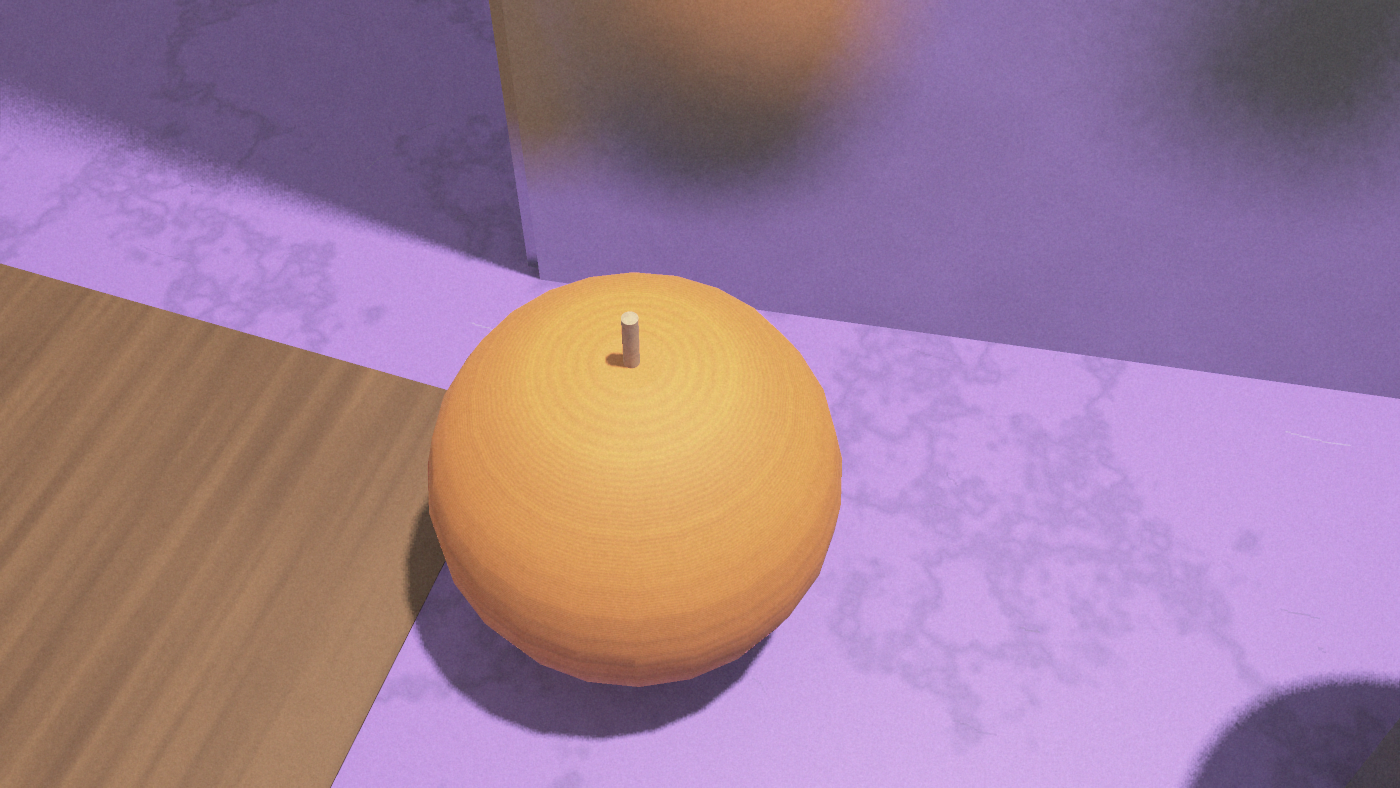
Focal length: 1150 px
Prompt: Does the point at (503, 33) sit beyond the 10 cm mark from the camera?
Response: Yes

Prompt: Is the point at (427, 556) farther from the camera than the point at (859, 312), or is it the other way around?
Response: The point at (859, 312).

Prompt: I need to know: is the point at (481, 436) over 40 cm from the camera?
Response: No

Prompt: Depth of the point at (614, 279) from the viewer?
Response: Around 18.9 cm.

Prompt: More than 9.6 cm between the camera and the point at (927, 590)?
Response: Yes

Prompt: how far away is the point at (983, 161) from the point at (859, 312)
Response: It's about 5.1 cm.

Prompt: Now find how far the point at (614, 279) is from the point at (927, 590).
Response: Straight line: 8.7 cm.

